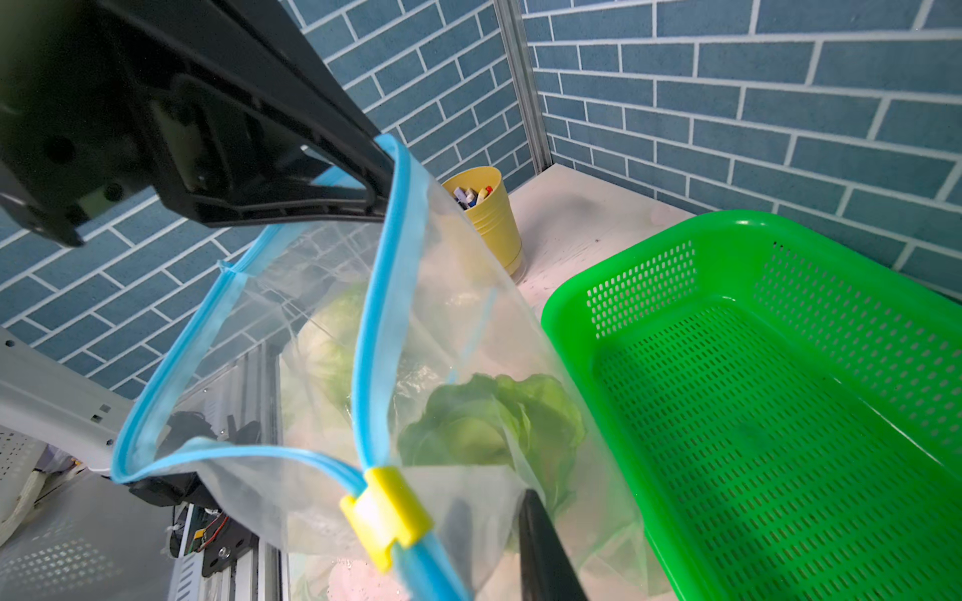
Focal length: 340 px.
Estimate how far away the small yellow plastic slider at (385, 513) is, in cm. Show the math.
Actual size ≈ 1.4 cm
Edges: (356, 534), (414, 494)
Size in pixels = √((414 - 356)² + (534 - 494)²) = 70 px
Distance = focal length × actual size / size in pixels = 340 × 1.4 / 70 = 6.8 cm
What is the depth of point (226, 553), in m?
0.412
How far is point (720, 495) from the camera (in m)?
0.295
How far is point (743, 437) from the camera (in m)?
0.316
